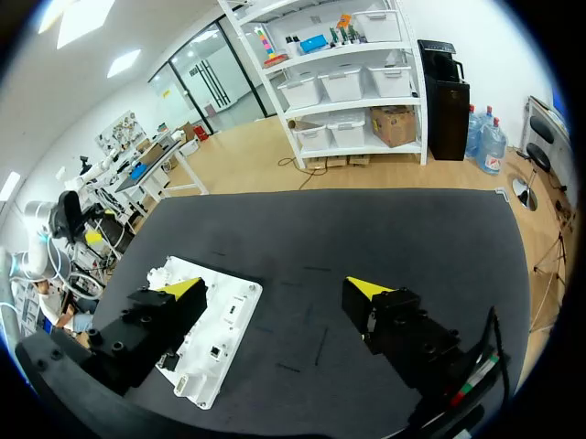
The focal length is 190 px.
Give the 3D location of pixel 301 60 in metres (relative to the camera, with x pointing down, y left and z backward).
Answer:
(-1.054, -0.129, -1.013)

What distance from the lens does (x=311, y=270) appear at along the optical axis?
0.953 ft

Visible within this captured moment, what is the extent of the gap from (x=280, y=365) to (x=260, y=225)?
0.274m

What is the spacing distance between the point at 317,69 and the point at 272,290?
180.6 centimetres

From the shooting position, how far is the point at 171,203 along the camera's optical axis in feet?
2.226

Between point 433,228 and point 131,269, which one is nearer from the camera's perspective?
point 433,228

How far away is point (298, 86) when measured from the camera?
1.197 m

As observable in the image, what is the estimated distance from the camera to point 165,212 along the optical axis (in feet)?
2.123

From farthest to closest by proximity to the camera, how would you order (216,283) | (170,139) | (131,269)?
(170,139)
(131,269)
(216,283)

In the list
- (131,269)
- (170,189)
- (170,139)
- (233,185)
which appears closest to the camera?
(131,269)

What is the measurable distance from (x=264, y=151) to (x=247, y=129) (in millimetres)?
1172

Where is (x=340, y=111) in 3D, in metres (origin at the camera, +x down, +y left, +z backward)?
(-0.871, -0.481, -1.414)

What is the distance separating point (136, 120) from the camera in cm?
268.1

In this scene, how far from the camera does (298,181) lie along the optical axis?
1630mm

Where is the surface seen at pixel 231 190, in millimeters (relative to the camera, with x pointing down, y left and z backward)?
(-243, 525, -1917)

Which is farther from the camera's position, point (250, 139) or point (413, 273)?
point (250, 139)

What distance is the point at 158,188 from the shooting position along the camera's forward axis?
209.8 cm

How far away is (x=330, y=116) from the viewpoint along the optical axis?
4.675 ft

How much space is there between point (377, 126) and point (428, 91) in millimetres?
538

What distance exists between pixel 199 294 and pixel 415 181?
1470 mm

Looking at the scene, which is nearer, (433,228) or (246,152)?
(433,228)

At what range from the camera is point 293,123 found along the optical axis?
1.434 meters

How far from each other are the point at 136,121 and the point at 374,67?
3.941 metres
